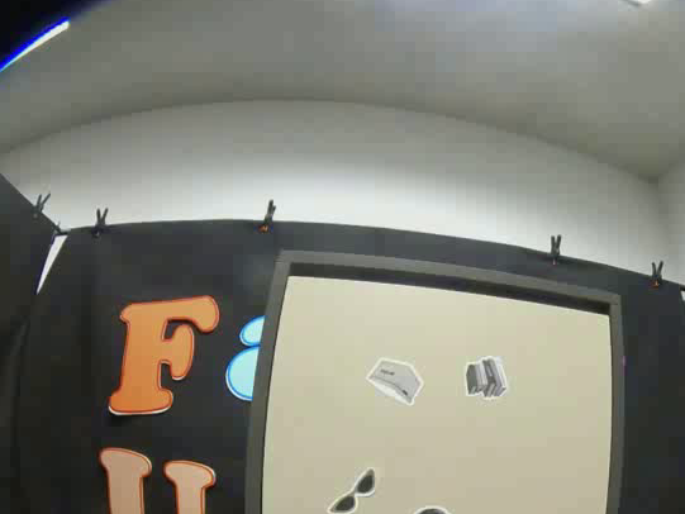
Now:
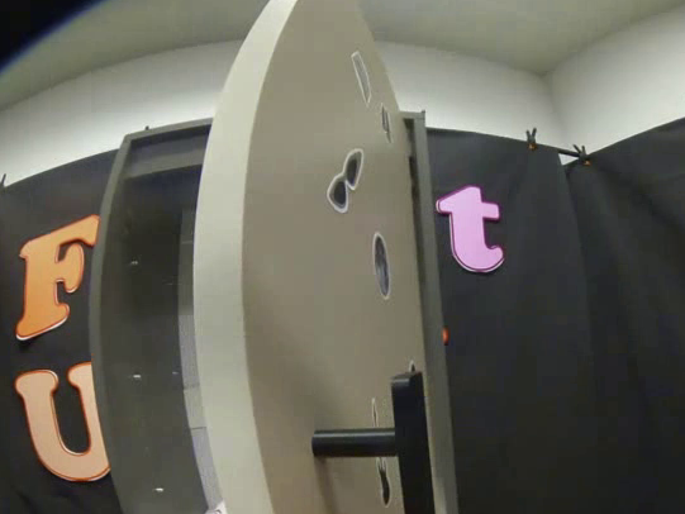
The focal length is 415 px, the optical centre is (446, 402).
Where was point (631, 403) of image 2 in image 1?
out of view
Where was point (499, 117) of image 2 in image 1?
[617, 239]
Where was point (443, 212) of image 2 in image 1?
hidden
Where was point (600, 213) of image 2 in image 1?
out of view
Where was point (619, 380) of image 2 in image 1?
out of view
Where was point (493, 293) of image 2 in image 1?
hidden
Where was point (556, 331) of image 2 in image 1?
[664, 482]
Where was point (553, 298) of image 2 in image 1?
[666, 449]
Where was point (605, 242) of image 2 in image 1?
out of view
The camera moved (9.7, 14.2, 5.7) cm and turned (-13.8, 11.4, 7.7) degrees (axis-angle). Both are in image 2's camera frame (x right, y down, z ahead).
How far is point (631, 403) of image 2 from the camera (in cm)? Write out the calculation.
Match in image 1: out of view, so can't triangulate
Depth ≈ 106.2 cm
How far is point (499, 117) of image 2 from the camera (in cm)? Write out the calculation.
Match in image 1: (617, 239)
Lens distortion: too large to triangulate
Depth ≈ 110.6 cm
